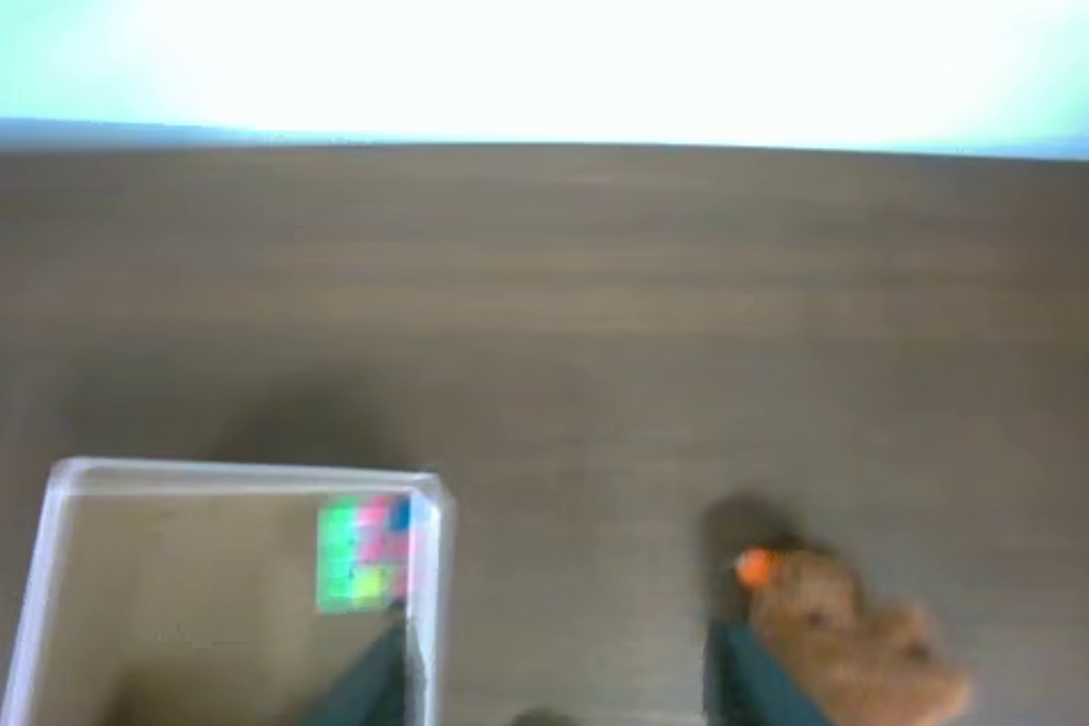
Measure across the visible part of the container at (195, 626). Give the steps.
Actual size ≈ 21.8 cm
Opposite edges: (19, 631), (438, 647)
Apparent size = sqrt((438 - 19)^2 + (647 - 631)^2) = 419 px
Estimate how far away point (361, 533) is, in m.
0.410
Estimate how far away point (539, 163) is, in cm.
54.8
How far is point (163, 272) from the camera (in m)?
0.518
